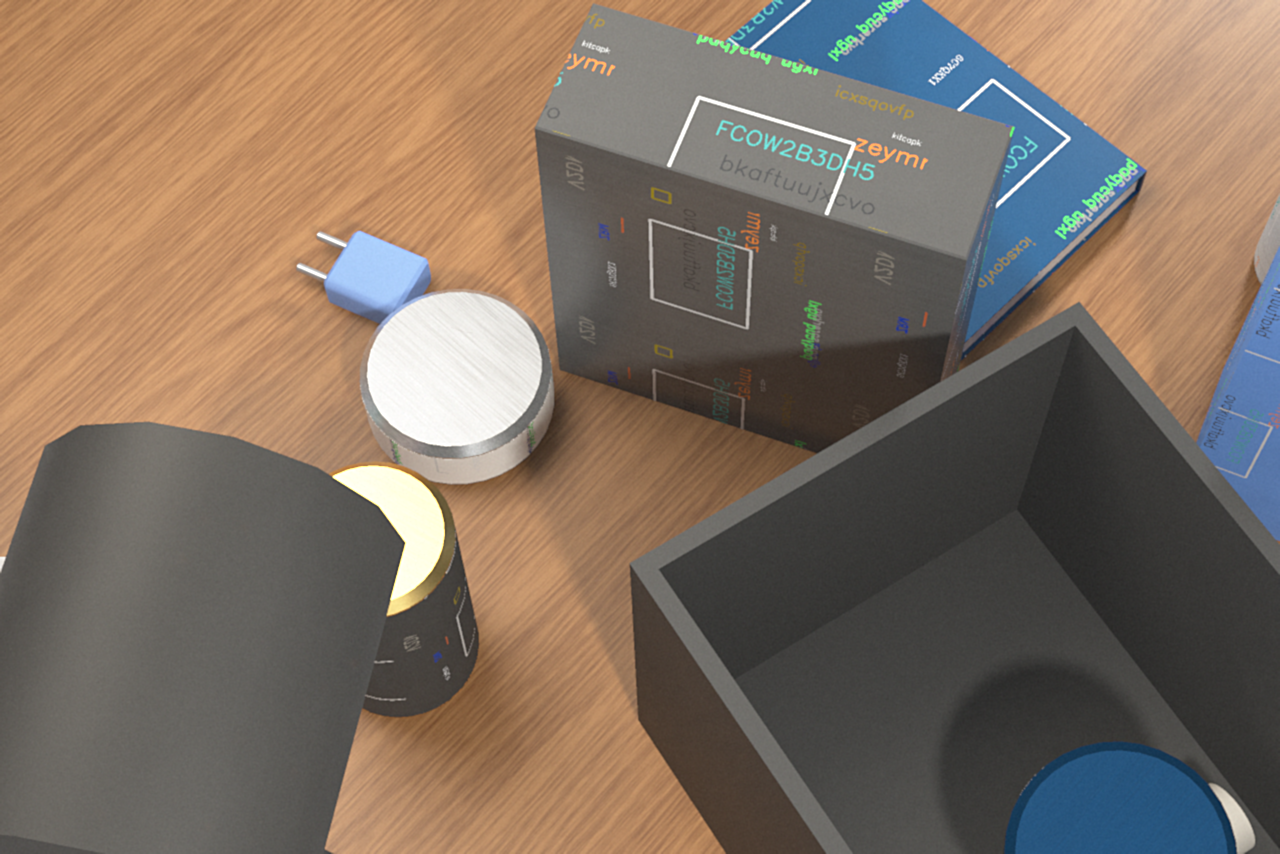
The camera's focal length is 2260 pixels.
(1) Hey, which is nearer the camera, pixel column 352, row 141 or pixel column 1234, row 383?
a) pixel column 352, row 141
b) pixel column 1234, row 383
Solution: b) pixel column 1234, row 383
(2) Hey, which is nearer the camera, the plug at pixel column 371, row 276 or the box at pixel column 758, row 230?
a) the plug
b) the box
Solution: b) the box
(3) Hey, which is nearer the camera, pixel column 869, row 33 or pixel column 671, row 852?
a) pixel column 671, row 852
b) pixel column 869, row 33
Solution: a) pixel column 671, row 852
